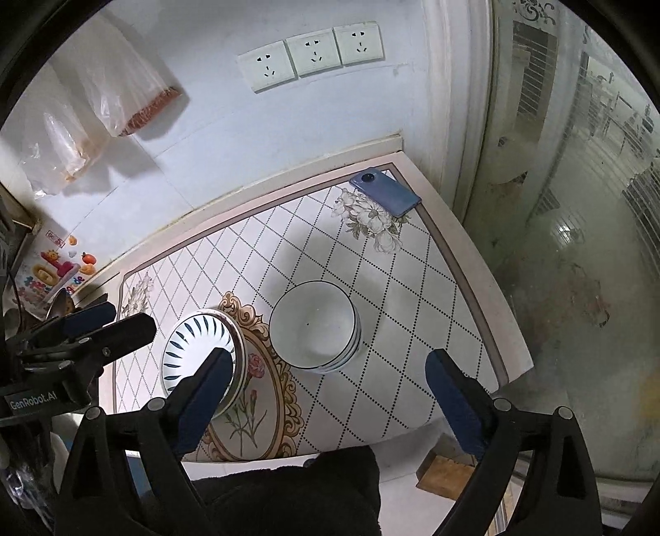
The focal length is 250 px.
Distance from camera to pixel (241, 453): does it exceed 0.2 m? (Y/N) Y
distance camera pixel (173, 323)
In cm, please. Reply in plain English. The camera is separated from pixel (173, 323) by 47.0 cm.
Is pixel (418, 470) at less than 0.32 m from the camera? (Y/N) N
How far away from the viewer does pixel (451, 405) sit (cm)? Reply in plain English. Pixel (451, 405) has a depth from the camera of 8.1 cm.
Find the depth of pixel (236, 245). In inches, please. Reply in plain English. The z-distance from the camera to pixel (236, 245) is 20.6 in.
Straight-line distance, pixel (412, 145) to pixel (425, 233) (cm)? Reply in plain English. The estimated distance from pixel (425, 233) to pixel (412, 145) is 26.0 cm.
